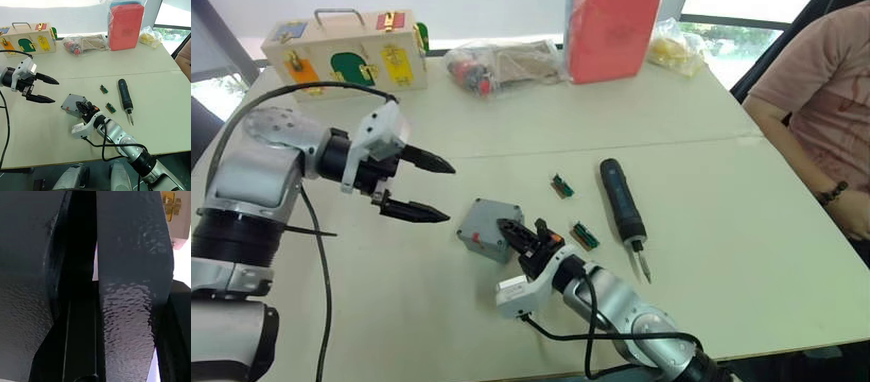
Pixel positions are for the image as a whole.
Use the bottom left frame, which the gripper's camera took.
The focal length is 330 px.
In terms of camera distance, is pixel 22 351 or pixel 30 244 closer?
pixel 30 244

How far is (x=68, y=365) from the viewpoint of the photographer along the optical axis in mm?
65

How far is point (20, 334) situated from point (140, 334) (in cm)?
3.3

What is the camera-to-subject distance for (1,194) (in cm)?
8.5

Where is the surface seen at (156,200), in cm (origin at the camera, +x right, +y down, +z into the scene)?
(1.5, -2.1, 8.0)

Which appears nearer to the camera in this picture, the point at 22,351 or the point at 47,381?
the point at 47,381

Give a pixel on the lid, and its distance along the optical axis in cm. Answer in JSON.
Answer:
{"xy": [133, 228], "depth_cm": 7.5}

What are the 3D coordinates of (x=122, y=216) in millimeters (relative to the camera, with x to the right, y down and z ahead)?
(6, -16, 77)

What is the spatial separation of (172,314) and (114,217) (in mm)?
26

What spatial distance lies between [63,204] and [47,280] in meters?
0.023

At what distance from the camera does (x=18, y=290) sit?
0.247ft

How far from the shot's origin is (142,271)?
0.230 ft

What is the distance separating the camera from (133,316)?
80 mm

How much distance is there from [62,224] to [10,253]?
0.018m

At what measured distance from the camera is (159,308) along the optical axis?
0.256 ft

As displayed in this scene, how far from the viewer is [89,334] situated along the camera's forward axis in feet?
0.237

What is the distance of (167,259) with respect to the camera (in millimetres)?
70
